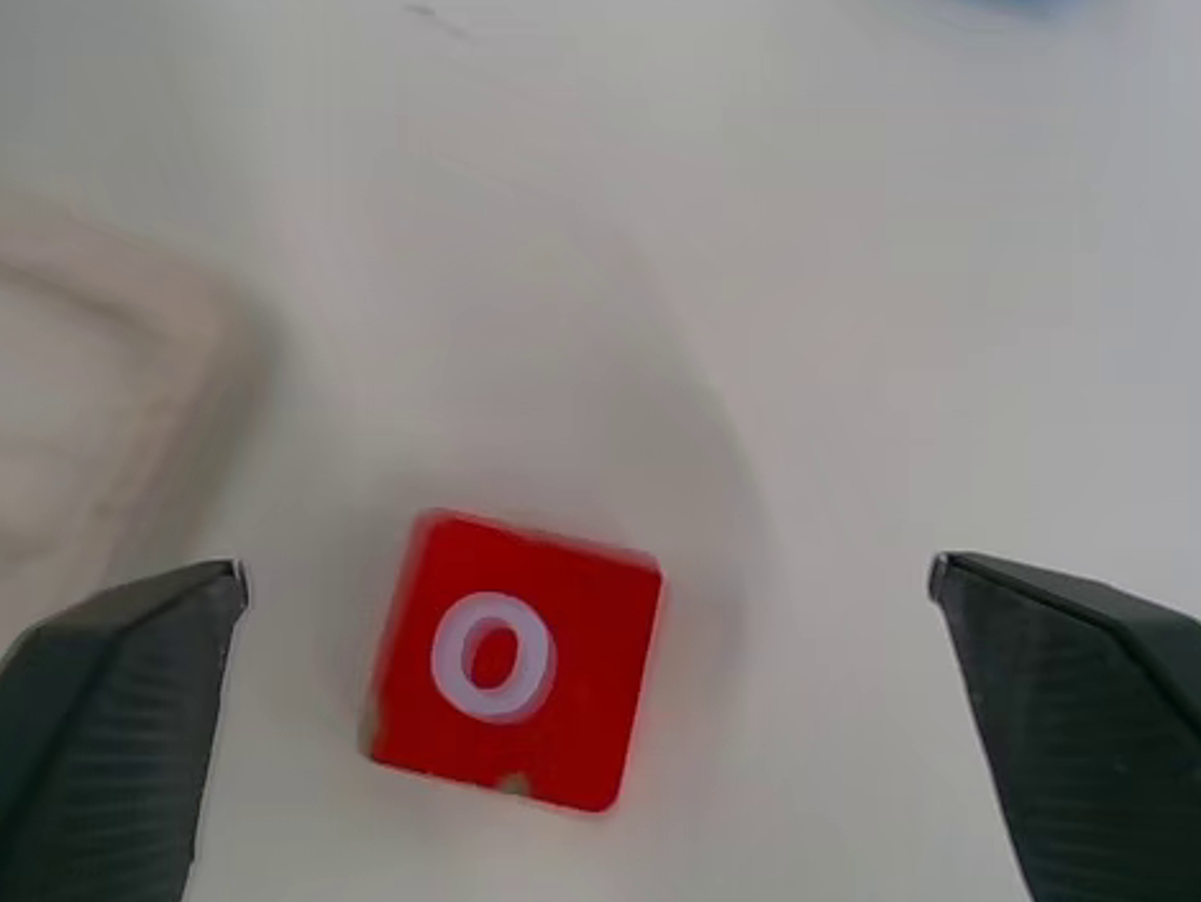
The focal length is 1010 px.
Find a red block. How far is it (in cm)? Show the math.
Location: (510, 672)
Opposite edges: (486, 786), (541, 533)
Apparent size = sqrt((541 - 486)^2 + (786 - 533)^2) = 259 px
Real size: about 3.3 cm
Depth = focal length * real size / apparent size = 1010 * 3.3 / 259 = 12.9 cm
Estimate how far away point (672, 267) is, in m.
0.160
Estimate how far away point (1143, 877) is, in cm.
7.0
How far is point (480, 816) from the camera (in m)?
0.137
